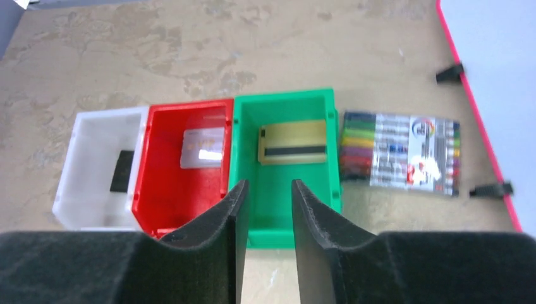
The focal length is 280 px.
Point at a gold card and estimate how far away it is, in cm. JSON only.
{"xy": [292, 142], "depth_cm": 37.7}
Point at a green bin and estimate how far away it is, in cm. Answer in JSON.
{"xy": [284, 175], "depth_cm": 37.6}
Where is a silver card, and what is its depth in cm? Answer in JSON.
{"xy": [203, 147], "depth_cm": 40.5}
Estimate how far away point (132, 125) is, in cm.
39.6
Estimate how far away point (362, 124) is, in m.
0.36
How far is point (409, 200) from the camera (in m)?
0.33
